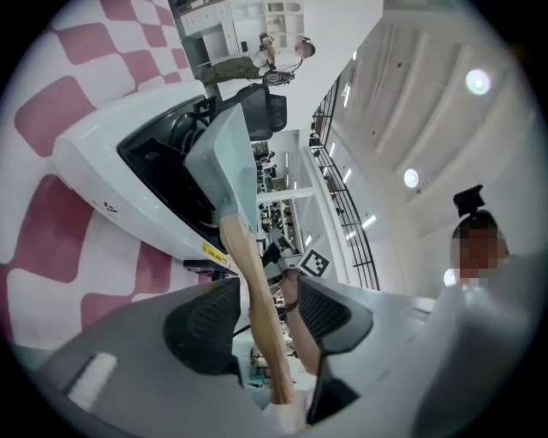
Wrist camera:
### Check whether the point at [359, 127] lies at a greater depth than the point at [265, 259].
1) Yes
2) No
1) Yes

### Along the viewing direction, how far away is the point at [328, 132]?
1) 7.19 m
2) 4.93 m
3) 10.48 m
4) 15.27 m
2) 4.93 m

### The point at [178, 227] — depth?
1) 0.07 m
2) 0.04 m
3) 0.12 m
3) 0.12 m

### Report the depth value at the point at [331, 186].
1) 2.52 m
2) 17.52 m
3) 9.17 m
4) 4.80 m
4) 4.80 m

